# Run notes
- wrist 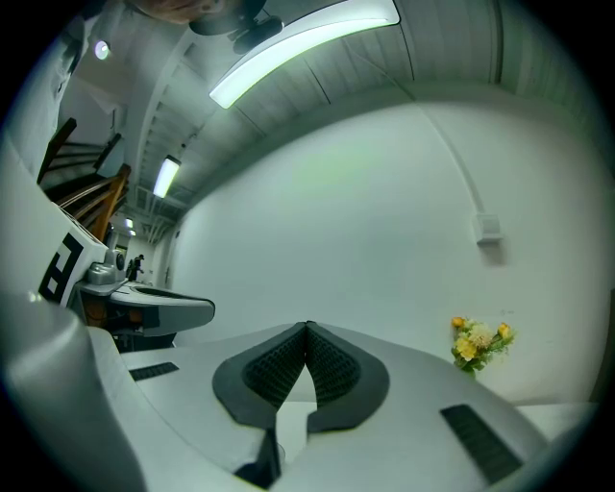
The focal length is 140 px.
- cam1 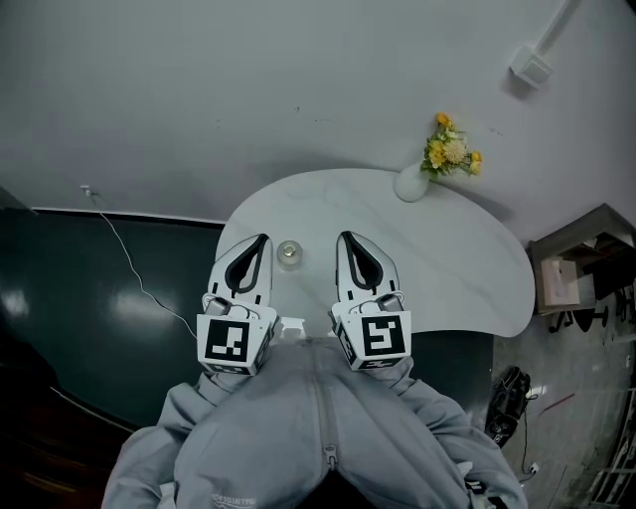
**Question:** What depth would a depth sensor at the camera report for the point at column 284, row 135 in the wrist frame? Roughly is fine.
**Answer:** 103 centimeters

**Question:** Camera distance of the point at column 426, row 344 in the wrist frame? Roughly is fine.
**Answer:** 31 centimeters

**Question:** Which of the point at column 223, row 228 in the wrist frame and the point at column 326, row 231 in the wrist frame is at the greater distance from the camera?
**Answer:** the point at column 223, row 228 in the wrist frame

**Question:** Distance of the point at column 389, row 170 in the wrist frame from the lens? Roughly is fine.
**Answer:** 52 centimeters

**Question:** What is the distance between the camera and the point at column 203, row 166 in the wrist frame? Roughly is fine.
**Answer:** 156 centimeters

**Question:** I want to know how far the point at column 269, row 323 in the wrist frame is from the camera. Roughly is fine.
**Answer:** 61 centimeters

